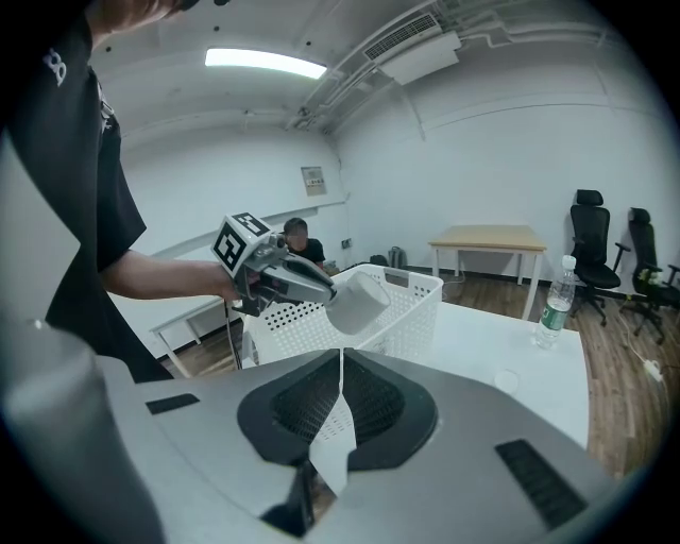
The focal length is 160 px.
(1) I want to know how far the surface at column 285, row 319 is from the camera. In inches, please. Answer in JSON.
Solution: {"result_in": 15.0}
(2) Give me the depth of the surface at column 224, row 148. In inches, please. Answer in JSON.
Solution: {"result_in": 71.0}
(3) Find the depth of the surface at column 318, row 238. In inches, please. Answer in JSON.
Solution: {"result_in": 120.5}
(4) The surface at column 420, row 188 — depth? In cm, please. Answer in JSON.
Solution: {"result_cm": 213.3}
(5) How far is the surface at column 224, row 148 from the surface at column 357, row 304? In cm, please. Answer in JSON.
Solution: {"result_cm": 311.6}
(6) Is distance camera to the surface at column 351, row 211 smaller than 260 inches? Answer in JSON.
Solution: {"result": true}
